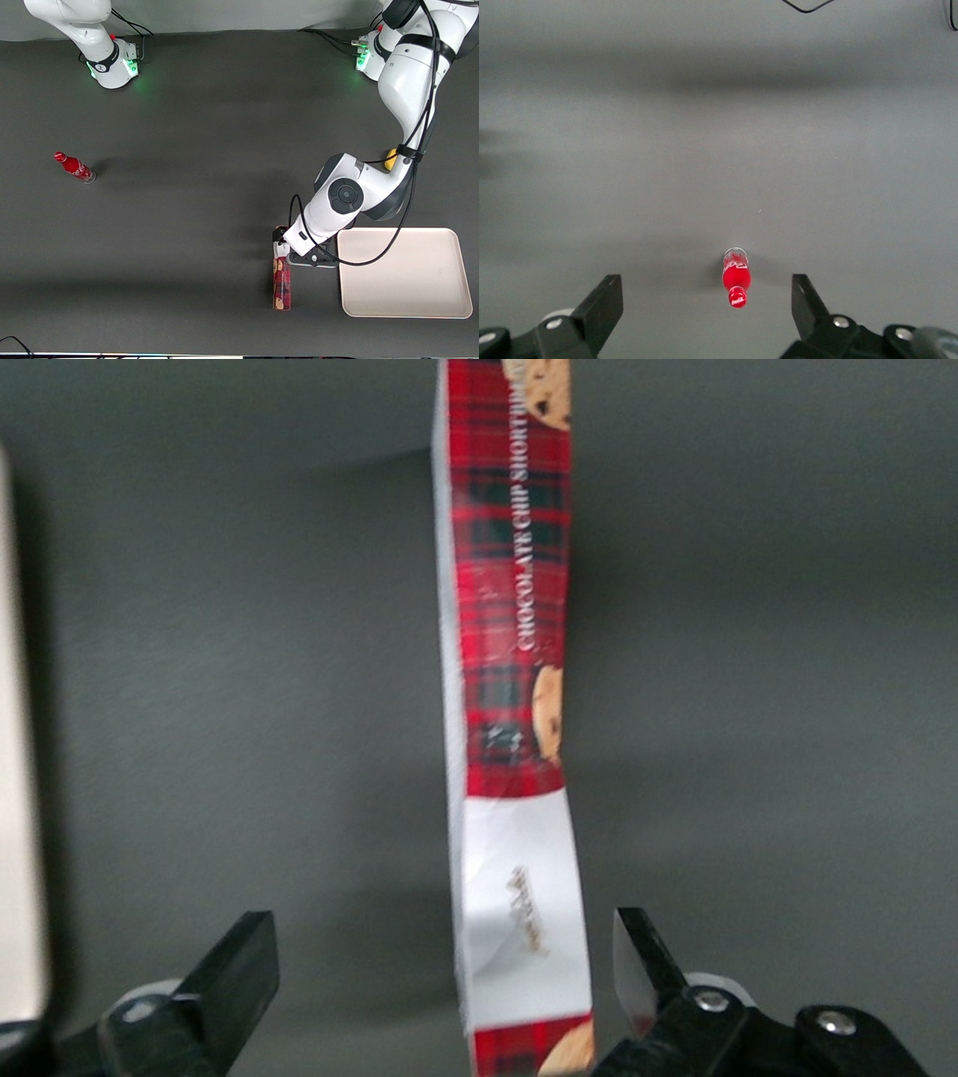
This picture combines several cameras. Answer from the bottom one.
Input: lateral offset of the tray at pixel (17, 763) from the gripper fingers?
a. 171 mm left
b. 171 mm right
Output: a
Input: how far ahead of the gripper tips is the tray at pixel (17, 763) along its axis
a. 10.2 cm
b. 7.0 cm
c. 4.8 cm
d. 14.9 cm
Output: b
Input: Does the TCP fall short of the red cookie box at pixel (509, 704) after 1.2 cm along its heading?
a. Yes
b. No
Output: a
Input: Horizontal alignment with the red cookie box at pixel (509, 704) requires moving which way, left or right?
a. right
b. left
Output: a
